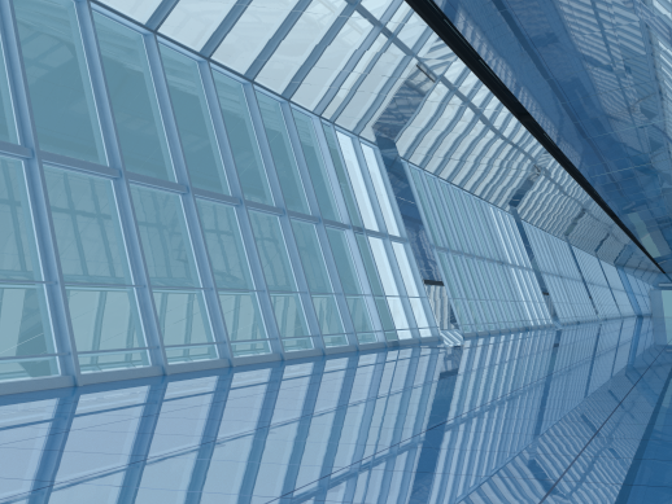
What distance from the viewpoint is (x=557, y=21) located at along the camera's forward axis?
1235cm

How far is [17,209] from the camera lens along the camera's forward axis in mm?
39062

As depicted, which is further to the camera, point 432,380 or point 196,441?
point 432,380

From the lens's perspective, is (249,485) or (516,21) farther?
(516,21)

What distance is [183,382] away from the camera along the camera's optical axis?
1191 centimetres

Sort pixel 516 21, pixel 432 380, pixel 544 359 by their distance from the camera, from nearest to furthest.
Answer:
1. pixel 516 21
2. pixel 432 380
3. pixel 544 359

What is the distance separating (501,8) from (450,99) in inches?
225

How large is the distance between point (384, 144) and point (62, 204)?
17.2m

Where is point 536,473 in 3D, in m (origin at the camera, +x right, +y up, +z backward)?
(0.93, -0.98, -5.88)

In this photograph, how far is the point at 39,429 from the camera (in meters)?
7.43

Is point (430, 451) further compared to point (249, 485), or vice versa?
point (430, 451)

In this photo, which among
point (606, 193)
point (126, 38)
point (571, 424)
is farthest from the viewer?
point (126, 38)

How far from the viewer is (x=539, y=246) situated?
5577cm

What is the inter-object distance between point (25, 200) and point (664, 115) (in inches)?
988

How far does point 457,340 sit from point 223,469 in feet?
61.3

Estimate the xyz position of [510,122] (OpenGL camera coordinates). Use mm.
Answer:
(2889, 2105, -18629)

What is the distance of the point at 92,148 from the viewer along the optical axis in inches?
1500

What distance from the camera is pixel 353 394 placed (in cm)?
1068

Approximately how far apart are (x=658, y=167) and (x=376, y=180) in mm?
7961

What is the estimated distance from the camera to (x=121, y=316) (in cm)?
3562

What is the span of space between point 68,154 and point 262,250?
8.15 meters

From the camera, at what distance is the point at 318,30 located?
13147 millimetres

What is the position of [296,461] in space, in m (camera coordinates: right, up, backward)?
(-0.21, -1.00, -6.13)
